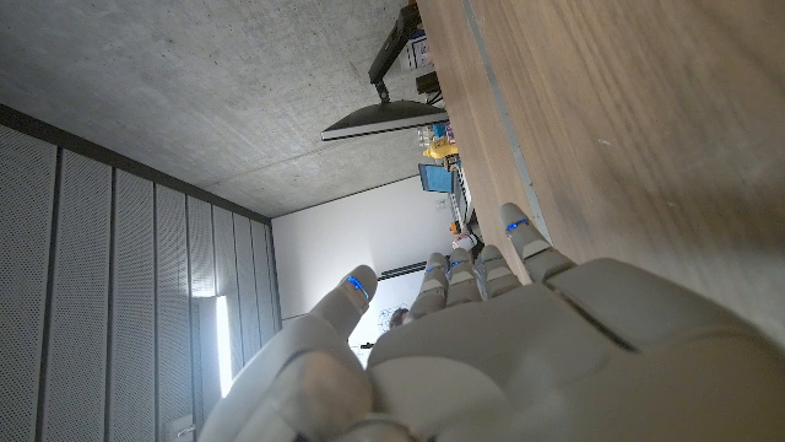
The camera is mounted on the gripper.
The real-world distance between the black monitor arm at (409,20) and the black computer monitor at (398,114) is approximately 22.0 cm.
